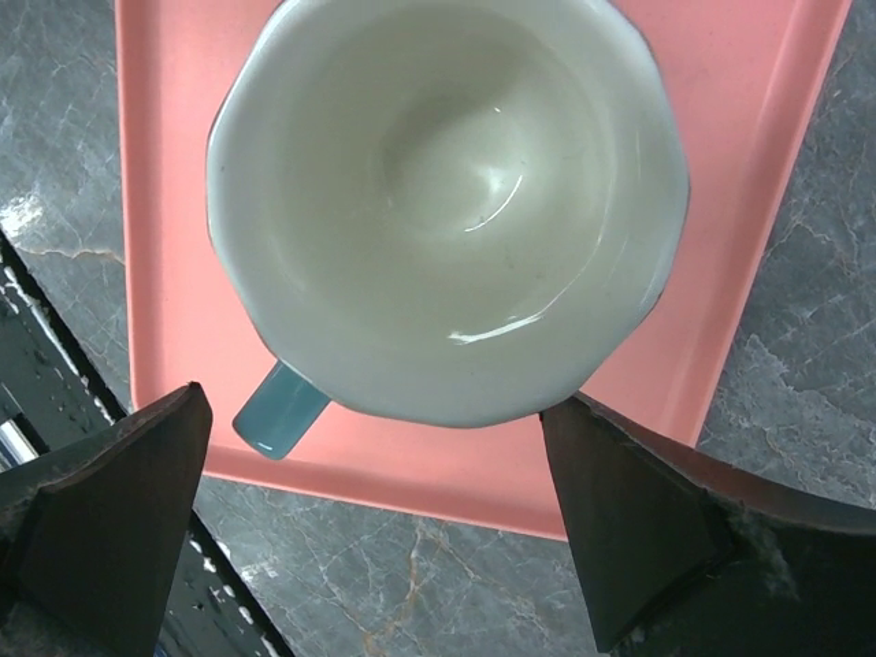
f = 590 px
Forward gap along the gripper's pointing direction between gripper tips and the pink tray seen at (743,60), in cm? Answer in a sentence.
Along the tool axis, the pink tray seen at (743,60) sits beyond the tool tip by 9.9 centimeters.
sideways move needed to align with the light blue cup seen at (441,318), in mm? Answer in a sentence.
The left/right displacement of the light blue cup seen at (441,318) relative to the tool tip is 13 millimeters to the right.
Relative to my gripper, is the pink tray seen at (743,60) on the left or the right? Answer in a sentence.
Compared with the jaws, the pink tray seen at (743,60) is off to the right.
